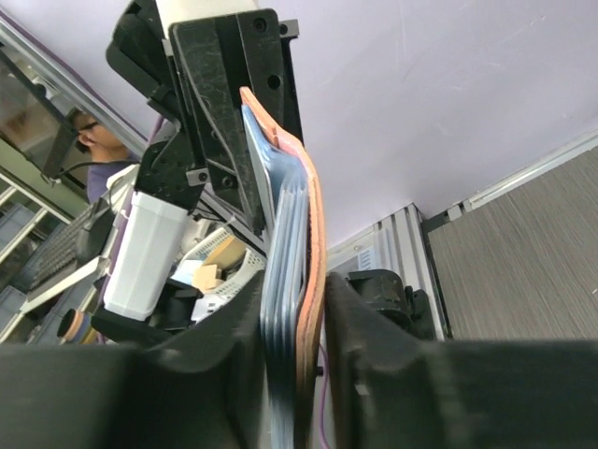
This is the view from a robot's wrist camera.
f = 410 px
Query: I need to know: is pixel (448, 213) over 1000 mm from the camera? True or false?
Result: False.
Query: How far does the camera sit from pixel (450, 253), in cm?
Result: 61.5 cm.
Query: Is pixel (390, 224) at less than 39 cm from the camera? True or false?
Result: False.
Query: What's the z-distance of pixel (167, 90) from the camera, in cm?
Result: 31.5 cm.
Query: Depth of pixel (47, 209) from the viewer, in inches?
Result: 152.6 in.
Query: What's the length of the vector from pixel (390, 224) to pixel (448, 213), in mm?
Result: 111 mm.
